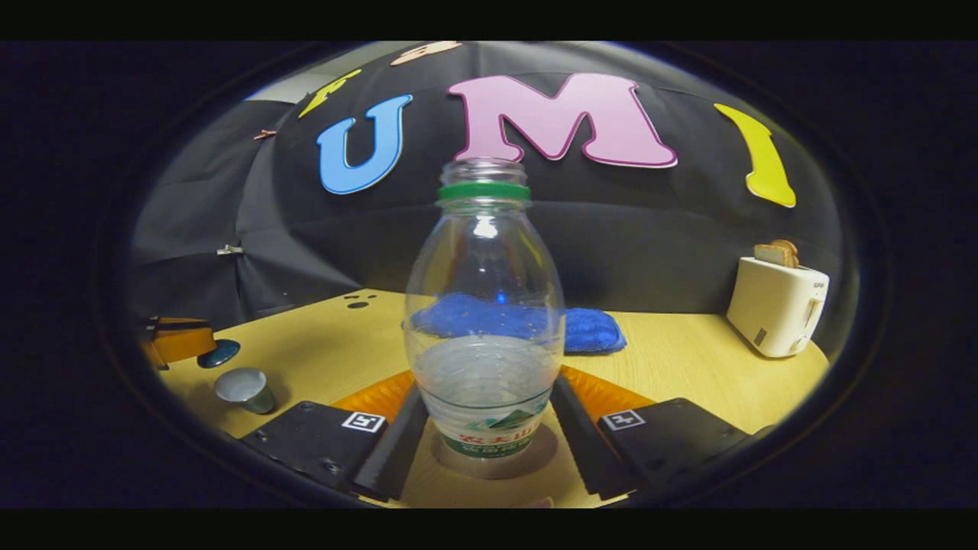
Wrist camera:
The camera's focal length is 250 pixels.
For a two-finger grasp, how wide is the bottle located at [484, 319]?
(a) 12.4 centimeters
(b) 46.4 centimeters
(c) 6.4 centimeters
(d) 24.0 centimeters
c
